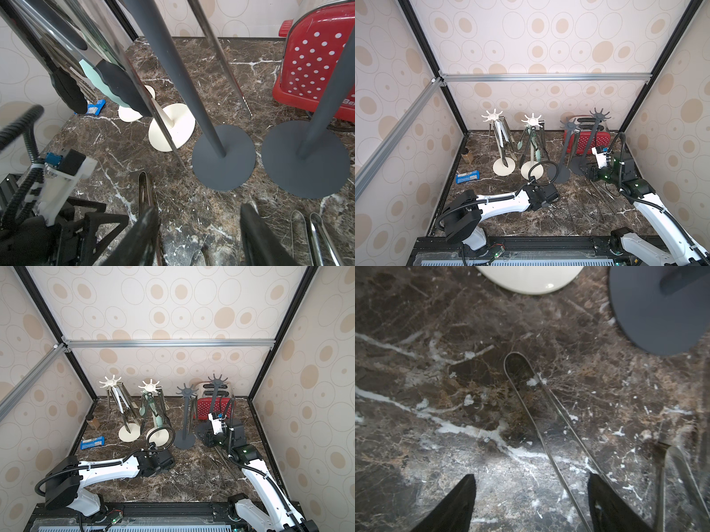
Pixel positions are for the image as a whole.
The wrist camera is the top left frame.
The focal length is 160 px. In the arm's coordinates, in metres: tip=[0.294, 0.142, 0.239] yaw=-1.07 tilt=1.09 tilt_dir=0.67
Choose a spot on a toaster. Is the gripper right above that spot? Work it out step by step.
Toaster: pixel (317, 54)
Going straight down, the gripper lands at: (241, 230)
Gap right in the picture ≈ 0.154 m
Gap up in the picture ≈ 0.201 m
Picture right, in the arm's axes = (cos(yaw), sin(yaw)) = (cos(-1.07), sin(-1.07)) = (0.480, -0.877)
Picture up, in the arm's axes = (-sin(yaw), cos(yaw)) = (0.877, 0.480)
Move = gap right · picture right + gap up · picture up = 0.154 · (0.480, -0.877) + 0.201 · (0.877, 0.480) = (0.250, -0.039) m
Goal = tip + move = (0.294, 0.142) + (0.250, -0.039) = (0.544, 0.103) m
Length of the move = √(0.250² + (-0.039)²) = 0.253 m
Lined up (within 0.02 m)? 0.253 ≥ 0.02, so no
